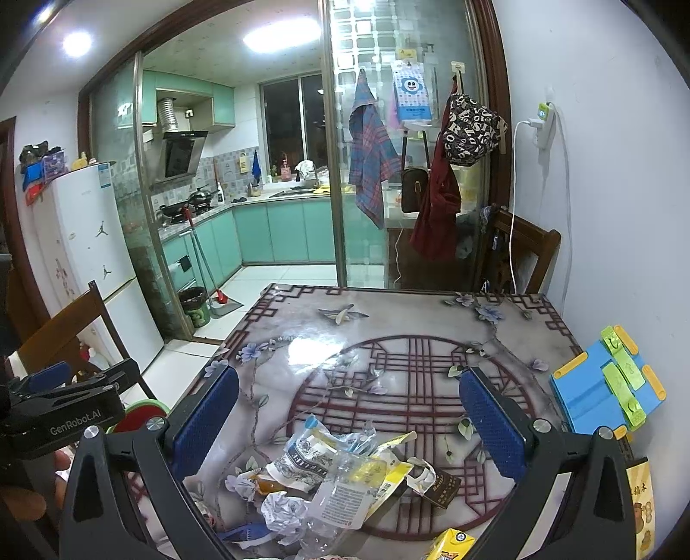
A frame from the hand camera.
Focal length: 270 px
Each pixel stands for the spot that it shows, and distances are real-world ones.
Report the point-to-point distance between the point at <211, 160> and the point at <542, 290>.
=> 3.67 metres
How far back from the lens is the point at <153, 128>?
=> 1.64 metres
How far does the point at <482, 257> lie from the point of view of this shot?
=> 1.05 metres
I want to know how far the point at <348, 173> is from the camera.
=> 1.11 metres
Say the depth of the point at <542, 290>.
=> 0.68 metres
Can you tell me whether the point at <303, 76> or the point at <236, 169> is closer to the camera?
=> the point at <303, 76>
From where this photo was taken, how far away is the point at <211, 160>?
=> 2.87 metres
